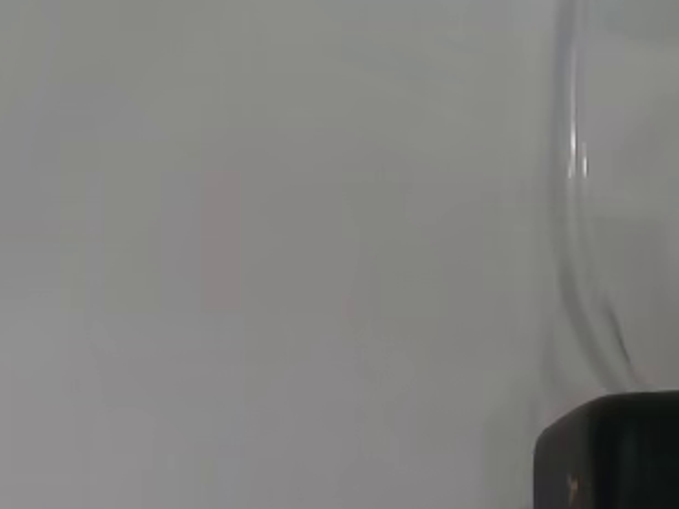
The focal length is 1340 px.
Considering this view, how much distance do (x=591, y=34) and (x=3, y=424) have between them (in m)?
0.184

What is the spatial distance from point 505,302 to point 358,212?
47 mm

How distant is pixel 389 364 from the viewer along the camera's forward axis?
31.6cm

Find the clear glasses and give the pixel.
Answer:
[583, 146]

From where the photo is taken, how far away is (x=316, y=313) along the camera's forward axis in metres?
0.329

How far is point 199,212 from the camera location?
0.353 m

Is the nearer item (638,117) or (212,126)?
(638,117)

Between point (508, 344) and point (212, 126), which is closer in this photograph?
point (508, 344)

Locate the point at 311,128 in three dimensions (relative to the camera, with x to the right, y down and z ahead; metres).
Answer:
(-0.007, -0.032, 0.345)

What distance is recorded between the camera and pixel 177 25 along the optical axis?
37.4cm

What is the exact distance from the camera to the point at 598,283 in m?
0.300

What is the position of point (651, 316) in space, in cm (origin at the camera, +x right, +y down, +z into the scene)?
(6.8, 1.3, 29.2)

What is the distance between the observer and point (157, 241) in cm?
35.6

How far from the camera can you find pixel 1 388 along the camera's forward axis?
365mm

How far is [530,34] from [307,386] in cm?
10.1

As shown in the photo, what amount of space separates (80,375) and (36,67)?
0.318 ft

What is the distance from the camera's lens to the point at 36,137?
385 millimetres
